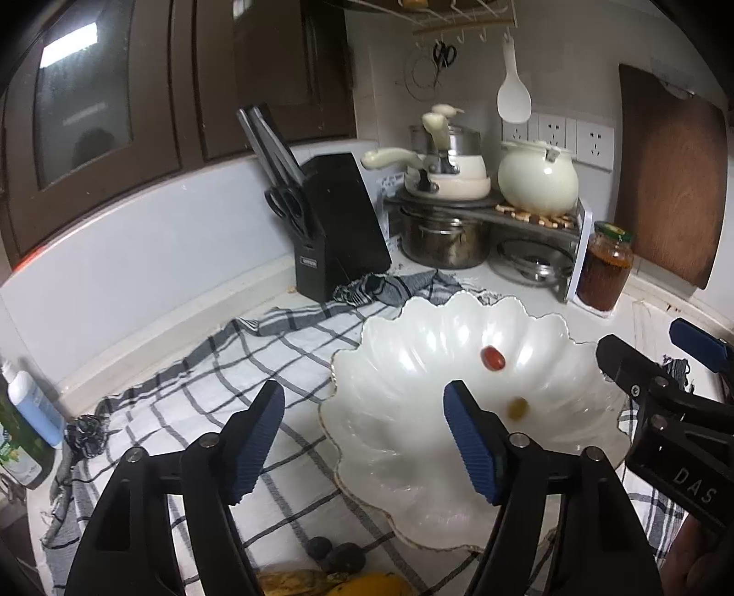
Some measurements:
distance from camera to the white scalloped bowl at pixel (413, 349) (centimeters)?
=> 31.4
Give me the depth of the small red oblong fruit at pixel (492, 358). In centimeters, please.
=> 30.0
Calculate the distance from the rack at pixel (527, 219) to the white scalloped bowl at pixel (413, 349). In centimeters, please.
=> 29.3
Measure the straight-line distance from the small red oblong fruit at pixel (492, 358) to pixel (271, 487). In centimeters, please.
=> 27.2
